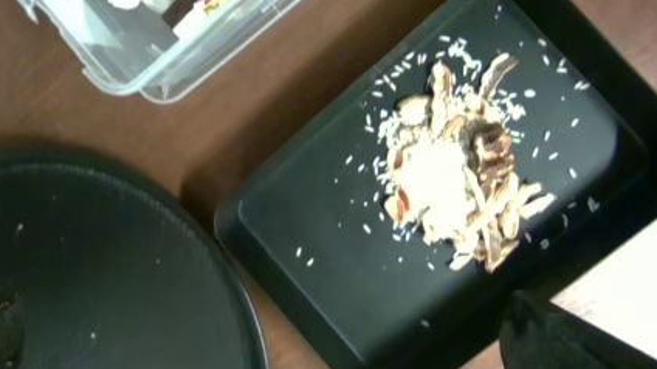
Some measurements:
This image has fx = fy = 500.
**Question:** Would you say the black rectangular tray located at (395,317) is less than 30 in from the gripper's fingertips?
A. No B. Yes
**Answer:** B

